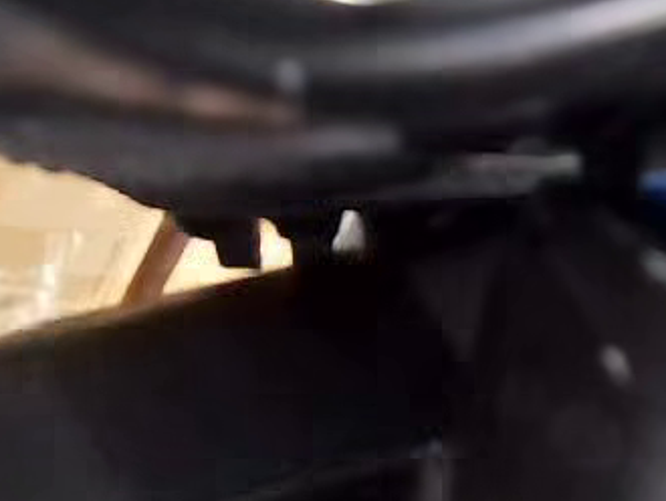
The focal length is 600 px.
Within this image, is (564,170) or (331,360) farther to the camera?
(331,360)

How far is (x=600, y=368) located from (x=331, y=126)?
3.0cm

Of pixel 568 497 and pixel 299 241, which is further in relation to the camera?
pixel 299 241

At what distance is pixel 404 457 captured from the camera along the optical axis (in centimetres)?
8.9

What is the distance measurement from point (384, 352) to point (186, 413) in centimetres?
3.4

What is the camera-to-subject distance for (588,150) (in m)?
0.057

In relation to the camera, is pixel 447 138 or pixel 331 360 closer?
pixel 447 138

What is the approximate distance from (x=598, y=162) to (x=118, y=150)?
0.044 meters

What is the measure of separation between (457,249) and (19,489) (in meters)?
0.080

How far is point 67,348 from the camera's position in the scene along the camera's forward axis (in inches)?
4.03

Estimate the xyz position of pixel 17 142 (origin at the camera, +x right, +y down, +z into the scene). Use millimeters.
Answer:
(-29, -10, 58)

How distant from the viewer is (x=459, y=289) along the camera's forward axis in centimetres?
9.6

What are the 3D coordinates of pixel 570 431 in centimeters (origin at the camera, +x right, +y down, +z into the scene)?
(2.0, 1.5, 5.0)

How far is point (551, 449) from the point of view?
0.052 m

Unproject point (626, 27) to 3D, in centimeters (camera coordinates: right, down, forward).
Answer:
(2.2, -1.7, 4.8)

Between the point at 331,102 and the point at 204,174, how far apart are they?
0.052ft

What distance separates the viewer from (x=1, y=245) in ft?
1.030

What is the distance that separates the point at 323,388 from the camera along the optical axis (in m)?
0.094

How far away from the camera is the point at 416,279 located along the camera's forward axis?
100mm

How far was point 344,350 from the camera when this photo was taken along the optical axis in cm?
9.7

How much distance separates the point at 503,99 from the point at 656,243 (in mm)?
17
